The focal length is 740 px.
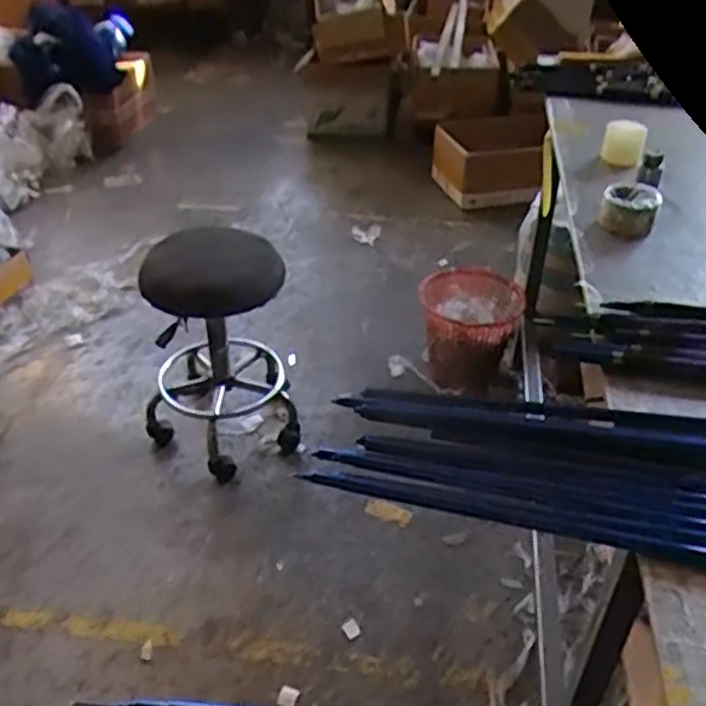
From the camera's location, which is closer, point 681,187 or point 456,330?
point 681,187

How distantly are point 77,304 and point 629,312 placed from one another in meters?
1.713

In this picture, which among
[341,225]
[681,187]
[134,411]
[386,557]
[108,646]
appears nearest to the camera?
[681,187]

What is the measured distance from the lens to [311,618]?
1.457 m

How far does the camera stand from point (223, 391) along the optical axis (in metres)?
1.816

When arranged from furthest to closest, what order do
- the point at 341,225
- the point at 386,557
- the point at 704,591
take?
1. the point at 341,225
2. the point at 386,557
3. the point at 704,591

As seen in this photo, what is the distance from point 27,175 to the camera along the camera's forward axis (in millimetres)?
2588

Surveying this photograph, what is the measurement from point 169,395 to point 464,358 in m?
0.764

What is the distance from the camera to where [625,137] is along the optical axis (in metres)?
1.331

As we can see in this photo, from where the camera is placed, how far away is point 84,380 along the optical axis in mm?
2043

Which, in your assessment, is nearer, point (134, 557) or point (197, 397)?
point (134, 557)

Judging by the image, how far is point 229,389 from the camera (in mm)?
1829

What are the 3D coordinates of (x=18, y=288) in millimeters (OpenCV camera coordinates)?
(-1036, -200, 2307)

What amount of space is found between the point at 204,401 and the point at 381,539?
0.644m

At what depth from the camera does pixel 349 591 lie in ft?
4.961

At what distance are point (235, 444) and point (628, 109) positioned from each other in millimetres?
1194

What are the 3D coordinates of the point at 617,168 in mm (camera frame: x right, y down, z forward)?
(472, -330, 1331)

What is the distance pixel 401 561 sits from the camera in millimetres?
1610

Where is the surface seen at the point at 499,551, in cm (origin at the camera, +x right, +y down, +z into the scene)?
(31.4, 42.6, 159.4)

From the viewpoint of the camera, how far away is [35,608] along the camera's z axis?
1493 millimetres

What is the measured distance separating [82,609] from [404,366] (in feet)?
3.321

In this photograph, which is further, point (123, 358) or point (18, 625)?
point (123, 358)

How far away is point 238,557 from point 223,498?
21.4cm
